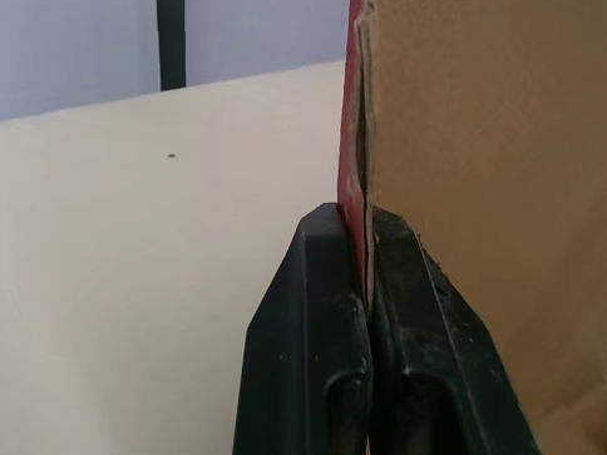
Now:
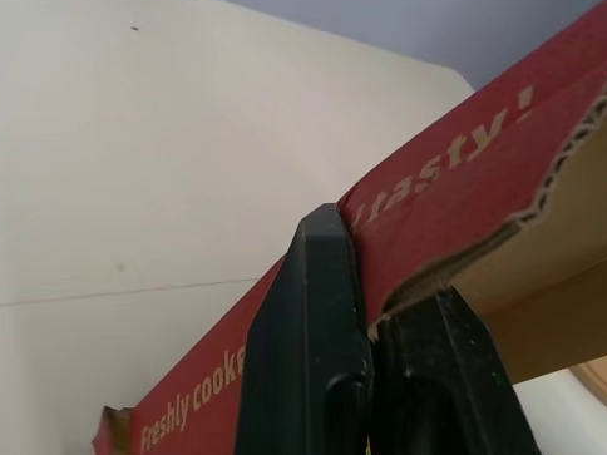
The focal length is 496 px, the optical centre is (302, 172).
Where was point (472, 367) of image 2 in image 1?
on the gripper
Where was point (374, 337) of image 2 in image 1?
on the gripper
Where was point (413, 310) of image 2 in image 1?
on the gripper
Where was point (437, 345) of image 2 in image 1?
on the gripper
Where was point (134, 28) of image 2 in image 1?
[172, 153]
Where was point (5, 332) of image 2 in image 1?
out of view
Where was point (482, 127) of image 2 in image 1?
on the gripper
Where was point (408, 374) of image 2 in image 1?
on the gripper
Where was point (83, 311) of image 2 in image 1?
out of view
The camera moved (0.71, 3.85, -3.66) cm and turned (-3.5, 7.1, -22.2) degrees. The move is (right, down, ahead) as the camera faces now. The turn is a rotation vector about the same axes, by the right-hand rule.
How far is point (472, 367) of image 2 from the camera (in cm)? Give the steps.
Match in image 1: it moves with the camera, so can't triangulate
Estimated depth ≈ 6.0 cm
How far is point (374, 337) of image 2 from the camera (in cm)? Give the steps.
Match in image 1: it moves with the camera, so can't triangulate
Estimated depth ≈ 6.5 cm
